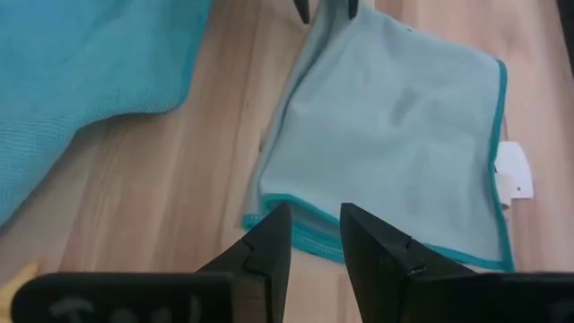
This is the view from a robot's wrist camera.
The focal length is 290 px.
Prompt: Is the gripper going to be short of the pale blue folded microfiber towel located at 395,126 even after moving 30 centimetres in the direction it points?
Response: No.

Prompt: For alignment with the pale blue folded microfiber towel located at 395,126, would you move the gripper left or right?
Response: Right.

